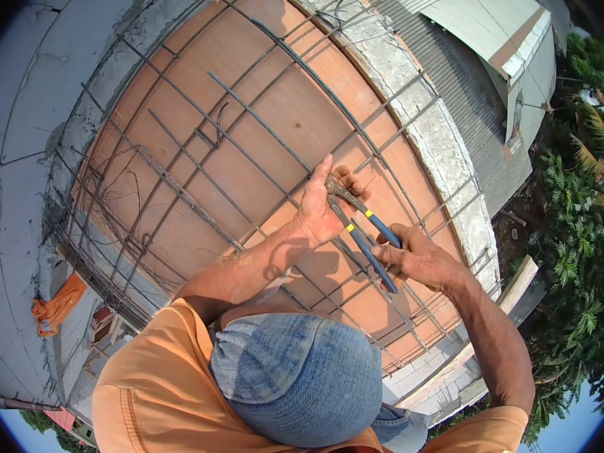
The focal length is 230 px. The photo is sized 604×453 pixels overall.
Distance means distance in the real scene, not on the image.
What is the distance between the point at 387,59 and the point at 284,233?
36.5cm

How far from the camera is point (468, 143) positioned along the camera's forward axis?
14.185ft

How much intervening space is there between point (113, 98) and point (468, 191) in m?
0.82

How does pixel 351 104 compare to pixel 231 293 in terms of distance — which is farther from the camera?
pixel 351 104

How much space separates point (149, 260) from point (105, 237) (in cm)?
13.6

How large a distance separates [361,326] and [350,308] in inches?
3.22

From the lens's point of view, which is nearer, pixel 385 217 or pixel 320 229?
pixel 320 229

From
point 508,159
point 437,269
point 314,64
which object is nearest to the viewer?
point 437,269

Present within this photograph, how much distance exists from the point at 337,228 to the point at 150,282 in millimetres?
462

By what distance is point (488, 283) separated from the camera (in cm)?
56.9

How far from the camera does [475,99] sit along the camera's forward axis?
368.0 centimetres

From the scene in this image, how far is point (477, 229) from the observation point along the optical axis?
47.3 cm

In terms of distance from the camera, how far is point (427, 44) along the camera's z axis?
334.7 centimetres

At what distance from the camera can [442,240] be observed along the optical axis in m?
0.50

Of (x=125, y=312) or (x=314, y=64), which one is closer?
(x=314, y=64)

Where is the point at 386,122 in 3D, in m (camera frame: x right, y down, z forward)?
(0.156, -0.193, 0.379)

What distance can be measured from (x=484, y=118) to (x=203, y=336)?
255.48 inches

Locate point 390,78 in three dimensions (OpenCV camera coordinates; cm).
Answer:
(15.9, -26.7, 33.2)

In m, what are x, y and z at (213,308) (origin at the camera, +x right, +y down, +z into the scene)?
(-0.130, 0.120, 0.306)

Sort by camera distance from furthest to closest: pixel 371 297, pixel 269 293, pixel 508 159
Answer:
pixel 508 159 → pixel 371 297 → pixel 269 293

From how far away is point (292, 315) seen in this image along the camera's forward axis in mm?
178

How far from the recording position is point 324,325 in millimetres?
158

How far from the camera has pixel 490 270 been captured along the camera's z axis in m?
0.54
